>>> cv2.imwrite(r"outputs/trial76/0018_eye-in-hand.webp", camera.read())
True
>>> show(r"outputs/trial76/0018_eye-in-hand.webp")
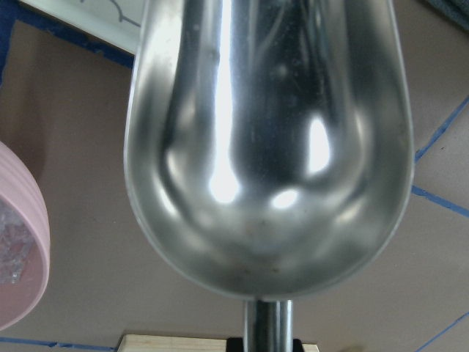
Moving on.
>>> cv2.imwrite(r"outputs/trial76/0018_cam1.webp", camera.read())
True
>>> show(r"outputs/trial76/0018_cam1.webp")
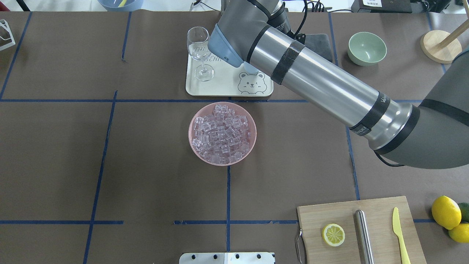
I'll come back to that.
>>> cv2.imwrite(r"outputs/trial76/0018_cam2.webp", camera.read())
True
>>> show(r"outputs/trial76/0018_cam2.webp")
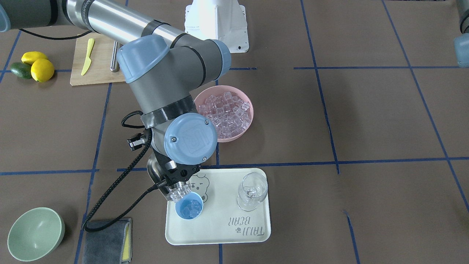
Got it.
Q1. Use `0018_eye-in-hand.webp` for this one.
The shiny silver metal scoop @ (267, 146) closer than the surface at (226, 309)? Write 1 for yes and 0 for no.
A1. 1

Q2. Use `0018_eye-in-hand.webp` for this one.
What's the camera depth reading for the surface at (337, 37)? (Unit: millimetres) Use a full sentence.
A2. The surface at (337, 37) has a depth from the camera of 147 millimetres.

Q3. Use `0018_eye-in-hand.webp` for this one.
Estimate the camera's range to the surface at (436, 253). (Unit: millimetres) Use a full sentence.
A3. The depth at the surface at (436, 253) is 499 millimetres.

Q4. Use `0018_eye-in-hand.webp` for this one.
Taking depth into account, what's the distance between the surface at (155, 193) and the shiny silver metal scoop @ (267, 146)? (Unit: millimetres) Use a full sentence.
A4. From the surface at (155, 193) to the shiny silver metal scoop @ (267, 146) it is 46 millimetres.

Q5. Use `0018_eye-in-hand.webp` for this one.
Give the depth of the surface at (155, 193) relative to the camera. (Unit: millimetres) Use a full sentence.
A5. The range from the camera to the surface at (155, 193) is 127 millimetres.

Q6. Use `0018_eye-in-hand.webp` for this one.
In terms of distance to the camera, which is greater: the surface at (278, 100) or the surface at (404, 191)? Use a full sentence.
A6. Checking the surface at (278, 100) against the surface at (404, 191), the farther from the camera turns out to be the surface at (404, 191).

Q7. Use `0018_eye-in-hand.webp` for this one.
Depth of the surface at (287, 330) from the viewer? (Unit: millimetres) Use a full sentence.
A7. The distance between the lens and the surface at (287, 330) is 112 millimetres.

